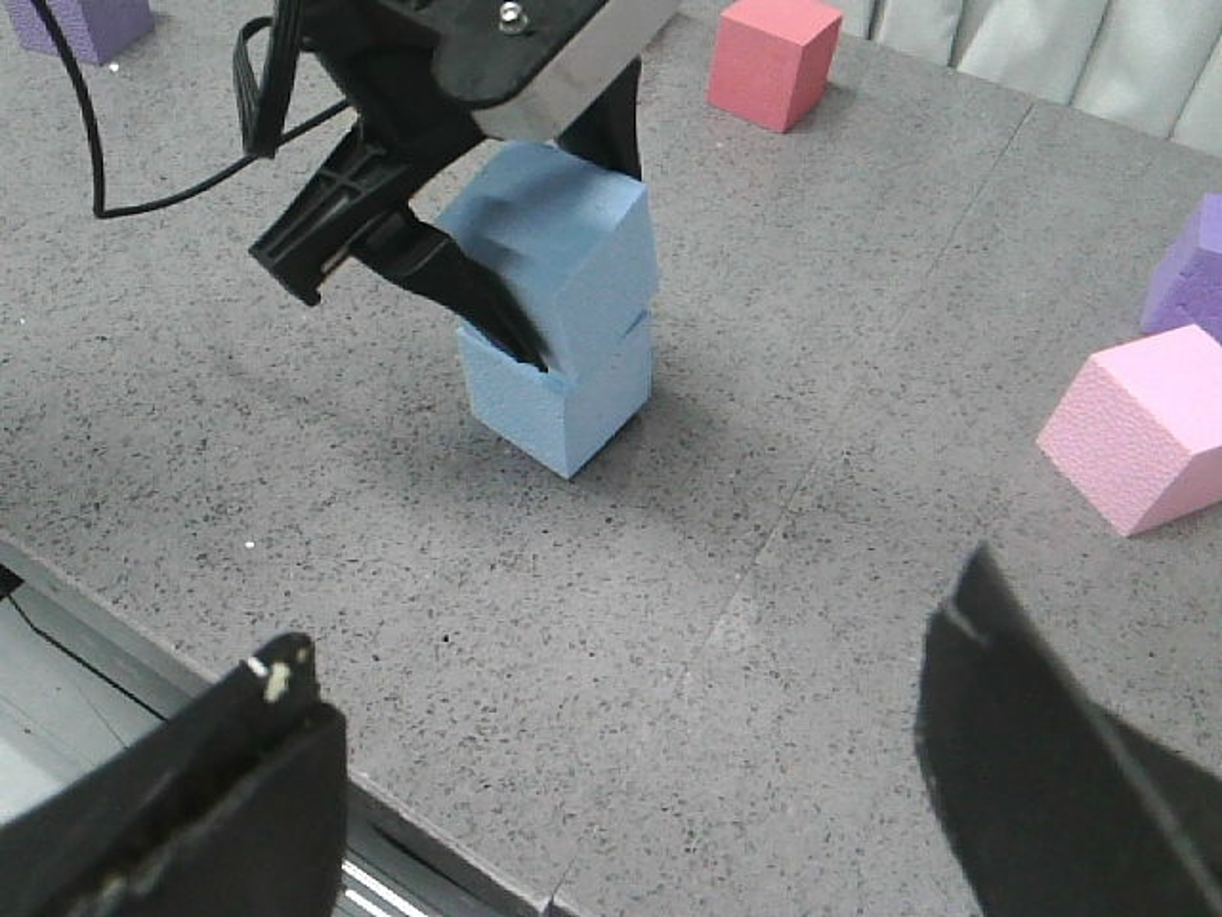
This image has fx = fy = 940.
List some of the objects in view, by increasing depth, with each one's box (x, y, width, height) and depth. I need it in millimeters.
pink cube: [1039, 325, 183, 210], 398 mm
purple cube: [1142, 195, 80, 147], 483 mm
pink cube: [708, 0, 134, 132], 585 mm

